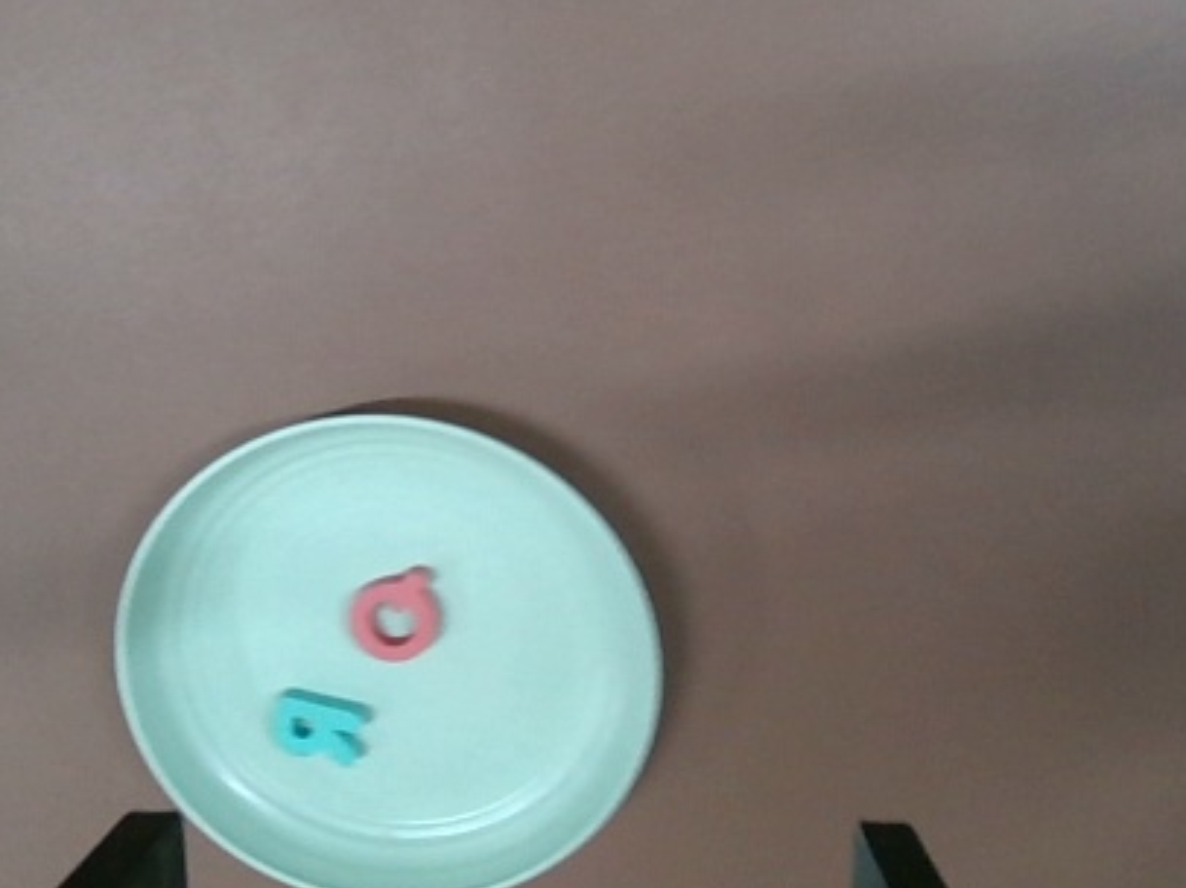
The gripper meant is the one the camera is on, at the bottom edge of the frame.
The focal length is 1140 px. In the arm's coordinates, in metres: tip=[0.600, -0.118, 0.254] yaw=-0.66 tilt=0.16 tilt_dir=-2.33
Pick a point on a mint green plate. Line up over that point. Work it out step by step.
Mint green plate: at (527, 760)
Where the gripper would land: (575, 446)
Offset right in the picture ≈ -0.022 m
Offset up in the picture ≈ -0.126 m
Picture right, in the arm's axes = (cos(yaw), sin(yaw)) = (cos(-0.66), sin(-0.66)) = (0.790, -0.613)
Picture up, in the arm's axes = (-sin(yaw), cos(yaw)) = (0.613, 0.790)
Move = offset right × picture right + offset up × picture up = -0.022 × (0.790, -0.613) + (-0.126) × (0.613, 0.790) = (-0.095, -0.086) m
New position = tip + move = (0.600, -0.118) + (-0.095, -0.086) = (0.505, -0.204) m
Distance to move = √((-0.095)² + (-0.086)²) = 0.128 m
Lined up already (within 0.02 m)? 0.128 ≥ 0.02, so no
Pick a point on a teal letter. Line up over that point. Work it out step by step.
Teal letter: at (322, 728)
Where the gripper would land: (575, 446)
Offset right in the picture ≈ -0.100 m
Offset up in the picture ≈ -0.109 m
Picture right, in the arm's axes = (cos(yaw), sin(yaw)) = (cos(-0.66), sin(-0.66)) = (0.790, -0.613)
Picture up, in the arm's axes = (-sin(yaw), cos(yaw)) = (0.613, 0.790)
Move = offset right × picture right + offset up × picture up = -0.100 × (0.790, -0.613) + (-0.109) × (0.613, 0.790) = (-0.146, -0.025) m
New position = tip + move = (0.600, -0.118) + (-0.146, -0.025) = (0.454, -0.143) m
Distance to move = √((-0.146)² + (-0.025)²) = 0.148 m
Lined up already (within 0.02 m)? 0.148 ≥ 0.02, so no
